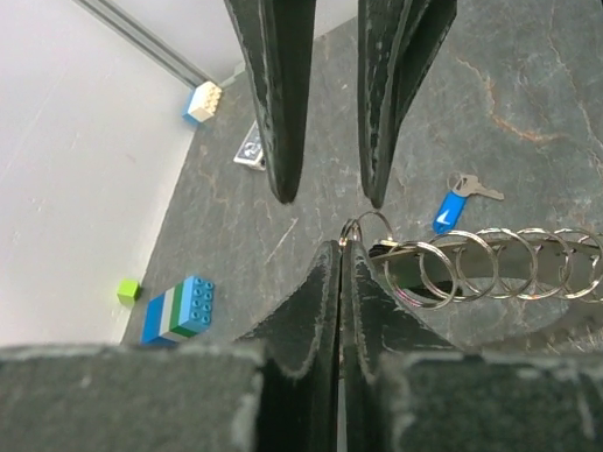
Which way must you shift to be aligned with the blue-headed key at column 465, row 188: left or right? right
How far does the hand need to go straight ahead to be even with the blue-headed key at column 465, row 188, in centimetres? 21.9 cm
